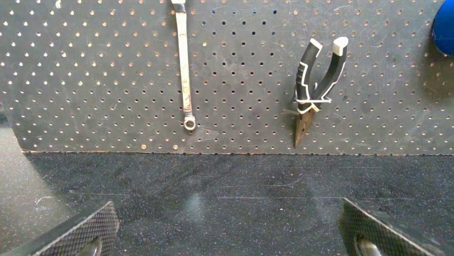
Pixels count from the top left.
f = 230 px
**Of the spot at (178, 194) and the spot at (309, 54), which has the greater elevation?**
spot at (309, 54)

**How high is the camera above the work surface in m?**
0.227

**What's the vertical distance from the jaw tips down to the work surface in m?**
0.148

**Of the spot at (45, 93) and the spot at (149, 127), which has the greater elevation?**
spot at (45, 93)

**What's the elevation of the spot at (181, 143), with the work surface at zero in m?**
0.020

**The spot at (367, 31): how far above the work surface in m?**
0.186

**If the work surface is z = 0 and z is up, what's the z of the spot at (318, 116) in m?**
0.067

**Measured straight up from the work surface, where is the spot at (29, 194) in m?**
0.000

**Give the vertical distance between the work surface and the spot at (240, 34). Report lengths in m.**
0.182

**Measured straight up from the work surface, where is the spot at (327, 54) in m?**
0.157

